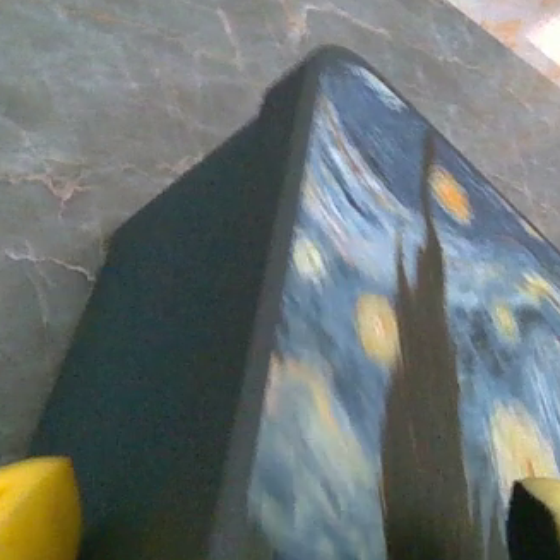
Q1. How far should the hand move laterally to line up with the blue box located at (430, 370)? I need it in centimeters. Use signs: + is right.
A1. 2.3

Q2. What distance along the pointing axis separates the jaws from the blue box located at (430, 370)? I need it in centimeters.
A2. 2.6

